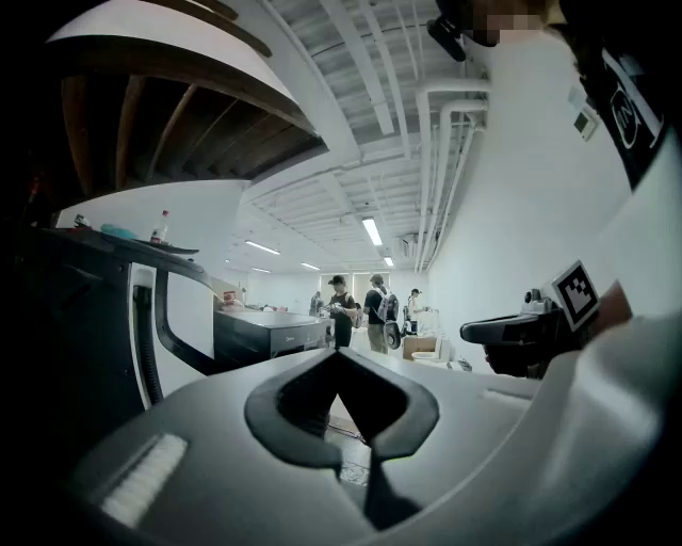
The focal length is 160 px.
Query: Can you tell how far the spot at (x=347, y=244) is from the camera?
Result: ~185.6 in
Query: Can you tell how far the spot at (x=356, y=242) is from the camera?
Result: ~179.7 in
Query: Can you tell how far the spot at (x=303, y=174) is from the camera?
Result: ~68.5 in
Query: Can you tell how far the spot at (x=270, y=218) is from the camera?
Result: ~128.2 in
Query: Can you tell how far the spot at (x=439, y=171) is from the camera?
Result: ~53.7 in
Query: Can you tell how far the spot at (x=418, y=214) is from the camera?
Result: ~113.3 in
